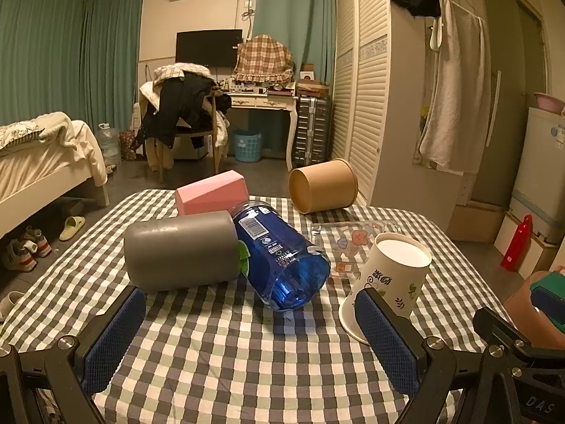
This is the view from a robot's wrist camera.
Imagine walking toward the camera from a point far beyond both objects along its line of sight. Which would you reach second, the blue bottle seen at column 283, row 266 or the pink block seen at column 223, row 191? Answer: the blue bottle
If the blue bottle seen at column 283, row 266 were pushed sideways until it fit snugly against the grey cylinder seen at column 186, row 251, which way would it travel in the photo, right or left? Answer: left
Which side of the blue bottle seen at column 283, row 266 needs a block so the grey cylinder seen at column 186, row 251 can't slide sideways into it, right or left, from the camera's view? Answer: left
